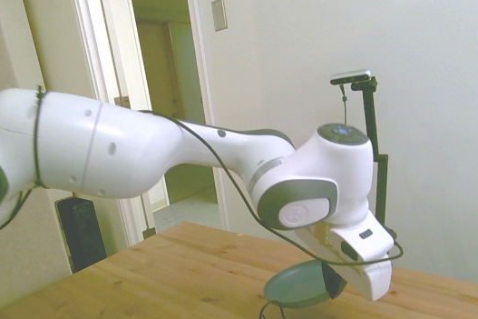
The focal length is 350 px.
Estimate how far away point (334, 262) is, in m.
0.596
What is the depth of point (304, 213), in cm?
47.0
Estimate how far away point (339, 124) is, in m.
0.496
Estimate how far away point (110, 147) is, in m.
0.369
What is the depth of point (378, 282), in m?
0.518
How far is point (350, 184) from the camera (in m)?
0.476
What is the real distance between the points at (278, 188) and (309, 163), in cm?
5.4
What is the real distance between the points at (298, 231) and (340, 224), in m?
0.158
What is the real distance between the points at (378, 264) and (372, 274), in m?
0.018
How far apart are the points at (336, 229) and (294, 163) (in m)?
0.130
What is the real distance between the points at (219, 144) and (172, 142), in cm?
11.1
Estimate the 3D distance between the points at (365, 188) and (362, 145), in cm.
6.5
